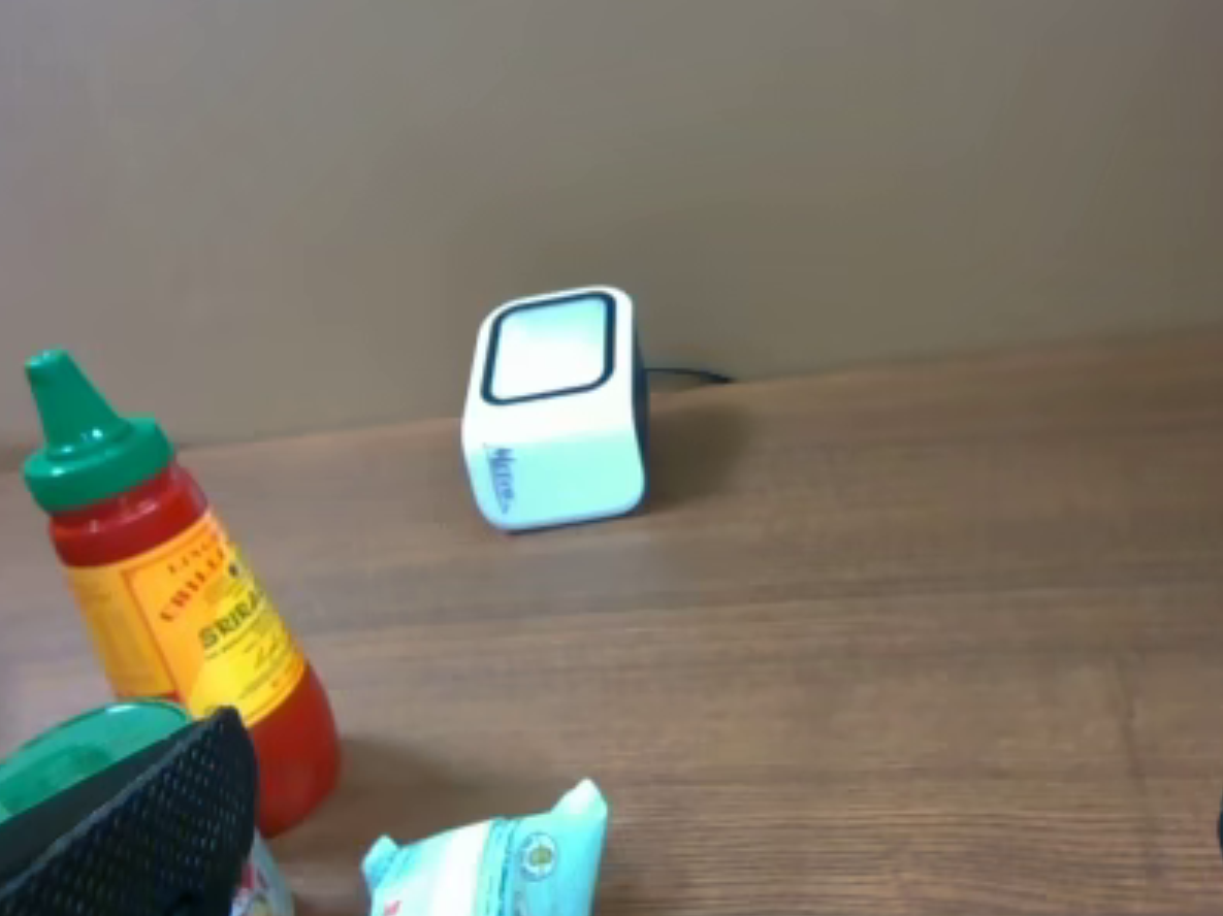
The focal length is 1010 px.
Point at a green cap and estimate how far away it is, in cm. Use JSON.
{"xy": [106, 453], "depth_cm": 30.2}
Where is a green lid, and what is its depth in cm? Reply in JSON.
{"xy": [78, 747], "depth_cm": 28.2}
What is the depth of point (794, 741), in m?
0.355
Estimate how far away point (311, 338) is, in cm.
67.1
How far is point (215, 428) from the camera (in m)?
0.713
